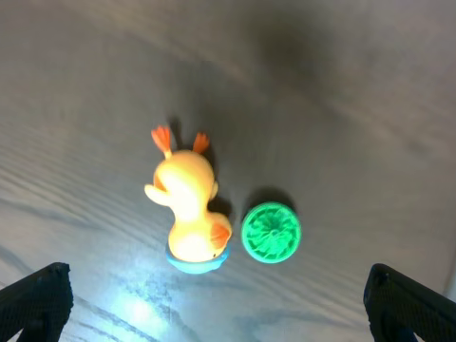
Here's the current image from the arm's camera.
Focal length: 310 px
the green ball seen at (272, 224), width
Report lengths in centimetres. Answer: Just about 5.2 cm.
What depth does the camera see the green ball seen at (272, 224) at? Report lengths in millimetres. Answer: Roughly 266 mm.
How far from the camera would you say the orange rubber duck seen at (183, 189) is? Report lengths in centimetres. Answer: Roughly 24.8 cm.
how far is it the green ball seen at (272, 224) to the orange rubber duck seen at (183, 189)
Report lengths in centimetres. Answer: ~8.3 cm
